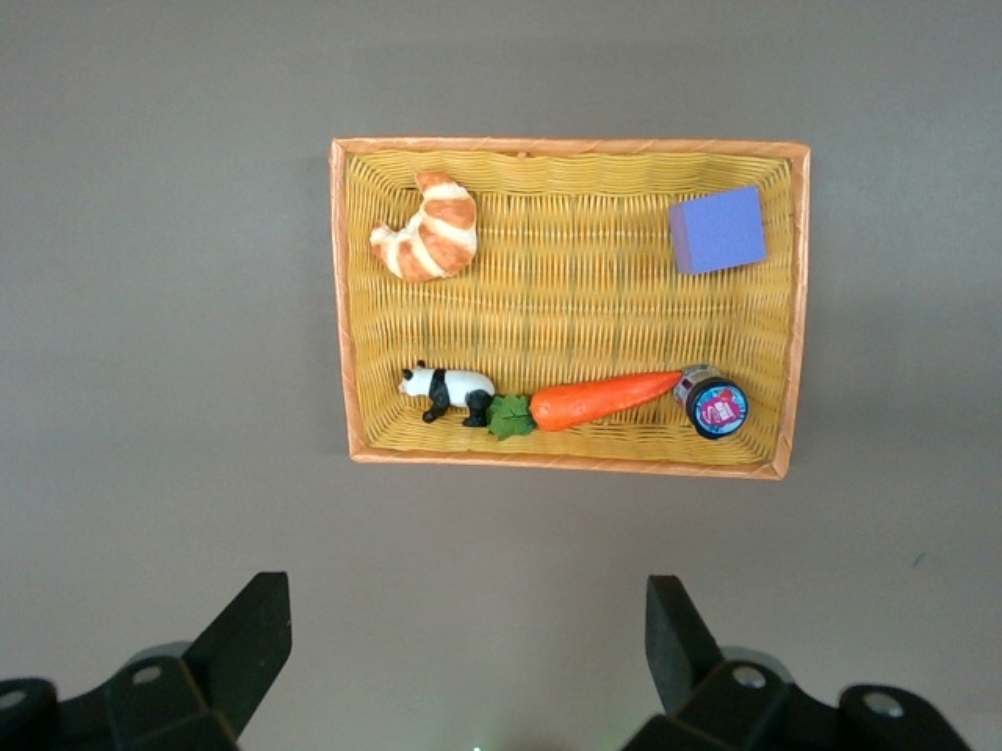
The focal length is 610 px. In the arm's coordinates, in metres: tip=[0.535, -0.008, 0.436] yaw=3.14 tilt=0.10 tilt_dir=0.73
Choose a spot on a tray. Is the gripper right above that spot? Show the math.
Tray: pixel (572, 305)
Spot straight below the gripper: (528, 377)
Gap right in the image ≈ 0.042 m
Gap up in the image ≈ 0.068 m
Image right, in the arm's axes = (cos(yaw), sin(yaw)) = (cos(3.14), sin(3.14)) = (-1.000, 0.002)
Image up, in the arm's axes = (-sin(yaw), cos(yaw)) = (-0.002, -1.000)
Move = gap right * image right + gap up * image up = 0.042 * (-1.000, 0.002) + 0.068 * (-0.002, -1.000) = (-0.042, -0.068) m
New position = tip + move = (0.535, -0.008) + (-0.042, -0.068) = (0.493, -0.076) m
Length of the move = sqrt((-0.042)^2 + (-0.068)^2) = 0.080 m
Lined up (within 0.02 m)? 0.080 >= 0.02, so no
